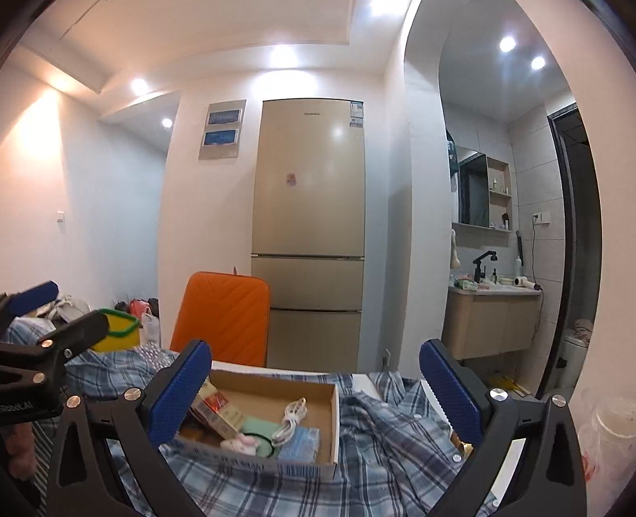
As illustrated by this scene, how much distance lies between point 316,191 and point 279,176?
188mm

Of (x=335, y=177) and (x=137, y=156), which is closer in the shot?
(x=335, y=177)

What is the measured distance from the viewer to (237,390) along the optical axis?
1.268 ft

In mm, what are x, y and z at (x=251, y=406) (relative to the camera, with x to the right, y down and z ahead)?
(-109, 243, 349)

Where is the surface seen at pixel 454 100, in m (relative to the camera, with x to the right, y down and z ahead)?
(1.146, -1.343, 1.567)

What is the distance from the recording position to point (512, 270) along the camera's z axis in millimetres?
1589

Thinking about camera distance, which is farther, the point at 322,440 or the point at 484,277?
the point at 484,277

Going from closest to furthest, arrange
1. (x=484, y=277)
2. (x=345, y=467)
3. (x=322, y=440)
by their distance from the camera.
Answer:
(x=345, y=467), (x=322, y=440), (x=484, y=277)

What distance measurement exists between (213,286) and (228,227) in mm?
965

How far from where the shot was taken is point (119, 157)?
7.110ft

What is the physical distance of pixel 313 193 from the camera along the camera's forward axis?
1115 millimetres

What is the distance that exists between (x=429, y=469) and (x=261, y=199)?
1132 millimetres

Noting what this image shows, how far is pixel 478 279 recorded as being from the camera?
1.543 metres

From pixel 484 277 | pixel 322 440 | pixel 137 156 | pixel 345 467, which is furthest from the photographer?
pixel 137 156

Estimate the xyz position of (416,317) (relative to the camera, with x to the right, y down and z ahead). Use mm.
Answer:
(510, 302, 1204)

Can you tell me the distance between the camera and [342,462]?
23.3 centimetres

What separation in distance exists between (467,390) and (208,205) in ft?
5.953

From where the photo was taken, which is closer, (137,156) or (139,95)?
(139,95)

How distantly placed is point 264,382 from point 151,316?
247.1 cm

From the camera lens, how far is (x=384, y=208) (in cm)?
163.3

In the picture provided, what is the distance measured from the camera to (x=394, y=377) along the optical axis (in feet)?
1.476

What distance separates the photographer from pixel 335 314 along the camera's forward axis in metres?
1.130

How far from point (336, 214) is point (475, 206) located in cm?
117.3
